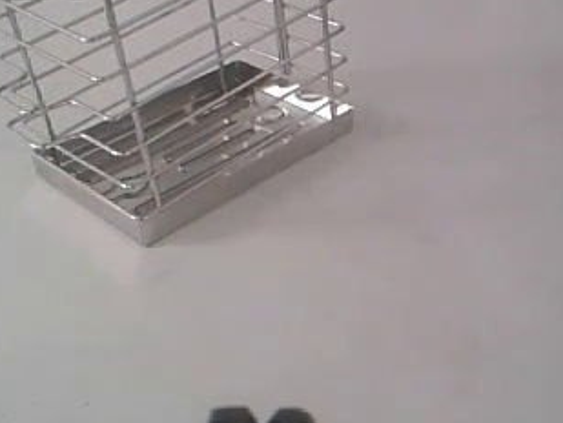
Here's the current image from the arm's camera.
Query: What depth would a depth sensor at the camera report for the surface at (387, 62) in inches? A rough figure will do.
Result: Around 24 inches.
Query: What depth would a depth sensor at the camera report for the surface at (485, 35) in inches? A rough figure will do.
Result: Around 26 inches.
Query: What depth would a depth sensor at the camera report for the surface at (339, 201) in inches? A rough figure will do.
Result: Around 19 inches.
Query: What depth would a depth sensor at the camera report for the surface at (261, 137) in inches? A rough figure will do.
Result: Around 20 inches.
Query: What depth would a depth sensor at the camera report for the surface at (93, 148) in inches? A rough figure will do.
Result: Around 21 inches.
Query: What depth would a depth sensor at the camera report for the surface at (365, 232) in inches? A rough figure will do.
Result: Around 18 inches.
